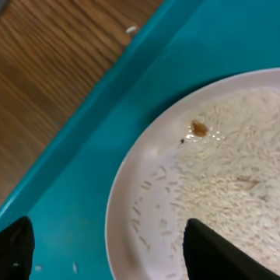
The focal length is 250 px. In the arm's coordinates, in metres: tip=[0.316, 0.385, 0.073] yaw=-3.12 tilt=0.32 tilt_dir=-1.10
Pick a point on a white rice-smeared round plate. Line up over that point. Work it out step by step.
White rice-smeared round plate: at (250, 179)
Where the gripper would land: (123, 178)
Gap right in the picture ≈ 0.075 m
Gap up in the picture ≈ 0.003 m
Picture right, in the arm's axes = (cos(yaw), sin(yaw)) = (cos(-3.12), sin(-3.12)) = (-1.000, -0.022)
Picture up, in the arm's axes = (-sin(yaw), cos(yaw)) = (0.022, -1.000)
Move = gap right · picture right + gap up · picture up = 0.075 · (-1.000, -0.022) + 0.003 · (0.022, -1.000) = (-0.075, -0.005) m
New position = tip + move = (0.316, 0.385) + (-0.075, -0.005) = (0.241, 0.380) m
Length of the move = √((-0.075)² + (-0.005)²) = 0.075 m
Lined up already (within 0.02 m)? 0.075 ≥ 0.02, so no
